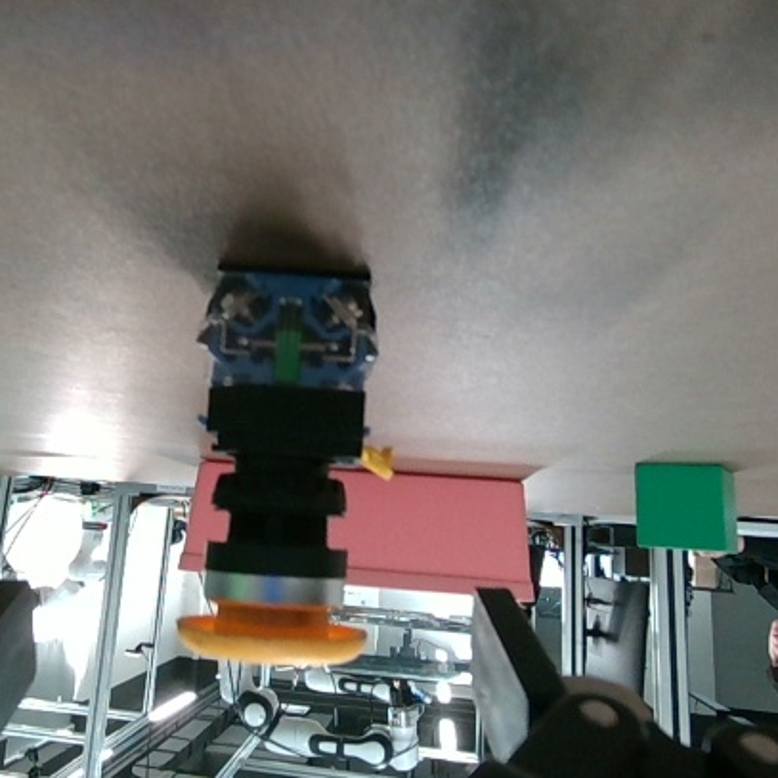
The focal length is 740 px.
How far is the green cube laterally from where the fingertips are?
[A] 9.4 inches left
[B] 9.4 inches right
B
